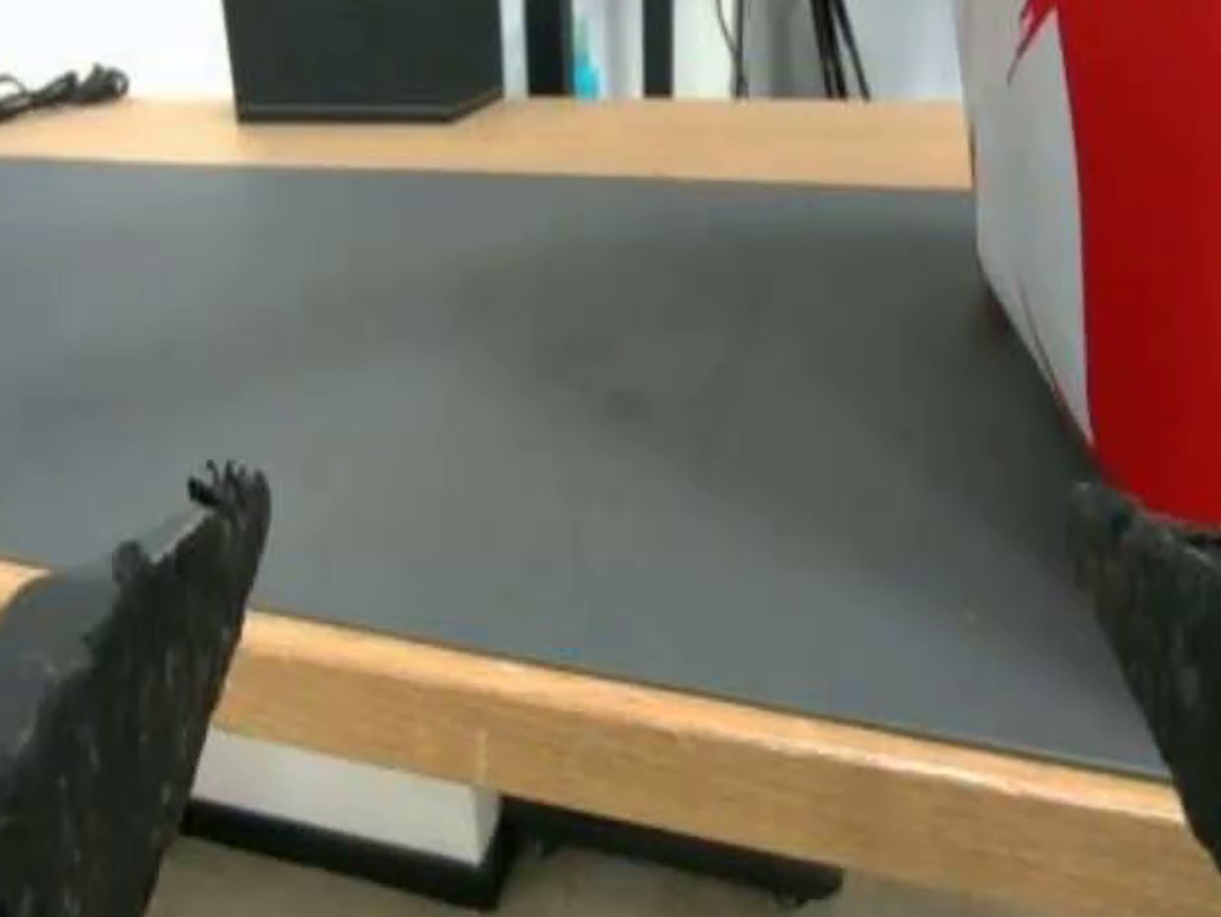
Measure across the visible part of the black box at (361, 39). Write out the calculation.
Actual size ≈ 22.4 cm
Opposite edges: (228, 48), (499, 31)
Size in pixels = √((499 − 228)² + (48 − 31)²) = 272 px
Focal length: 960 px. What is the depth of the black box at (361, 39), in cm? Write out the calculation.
Depth = focal length × actual size / size in pixels = 960 × 22.4 / 272 = 79.1 cm
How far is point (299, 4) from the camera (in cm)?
76.1
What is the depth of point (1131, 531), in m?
0.114
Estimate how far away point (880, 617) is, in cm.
24.7
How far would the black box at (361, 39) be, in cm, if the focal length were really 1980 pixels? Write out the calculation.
Depth = focal length × actual size / size in pixels = 1980 × 22.4 / 272 = 163.1 cm
